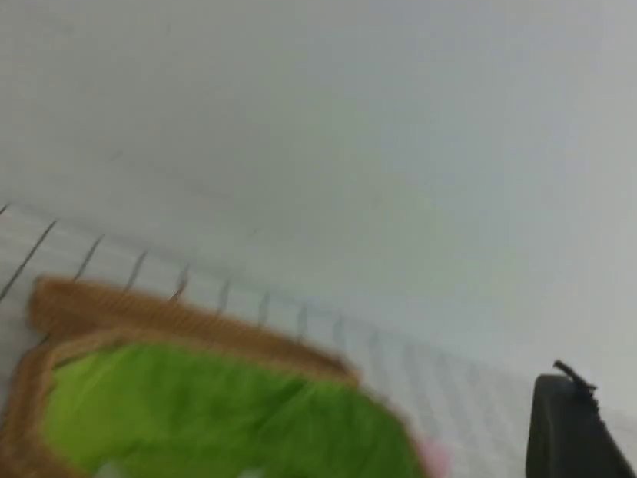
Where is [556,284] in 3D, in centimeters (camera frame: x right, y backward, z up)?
(20.8, -59.2, -4.0)

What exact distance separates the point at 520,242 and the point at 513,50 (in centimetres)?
16.1

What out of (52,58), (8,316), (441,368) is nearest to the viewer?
(8,316)

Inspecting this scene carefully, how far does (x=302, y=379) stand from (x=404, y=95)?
0.743 ft

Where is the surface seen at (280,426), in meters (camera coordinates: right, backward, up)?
(-0.021, -0.396, -0.107)

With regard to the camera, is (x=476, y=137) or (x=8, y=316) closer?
(x=8, y=316)

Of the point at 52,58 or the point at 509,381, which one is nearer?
the point at 52,58

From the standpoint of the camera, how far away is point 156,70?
492 mm

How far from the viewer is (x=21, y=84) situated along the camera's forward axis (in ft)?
1.62

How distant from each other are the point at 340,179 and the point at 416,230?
78mm

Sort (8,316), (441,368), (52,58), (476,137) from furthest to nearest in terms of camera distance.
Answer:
(441,368) → (476,137) → (52,58) → (8,316)

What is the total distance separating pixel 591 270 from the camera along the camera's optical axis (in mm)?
585

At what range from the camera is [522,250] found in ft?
1.88

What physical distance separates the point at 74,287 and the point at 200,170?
5.50 inches

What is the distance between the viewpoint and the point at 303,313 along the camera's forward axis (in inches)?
22.50

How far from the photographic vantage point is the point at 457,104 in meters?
0.51

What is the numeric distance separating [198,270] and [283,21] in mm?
205

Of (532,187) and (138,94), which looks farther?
(532,187)

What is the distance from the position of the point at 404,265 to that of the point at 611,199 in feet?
0.58

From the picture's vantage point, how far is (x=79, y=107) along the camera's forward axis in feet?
1.65

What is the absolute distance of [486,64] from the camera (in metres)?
0.50

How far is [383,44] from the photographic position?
1.603ft

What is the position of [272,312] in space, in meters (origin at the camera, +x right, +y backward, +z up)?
(-0.036, -0.551, -0.058)
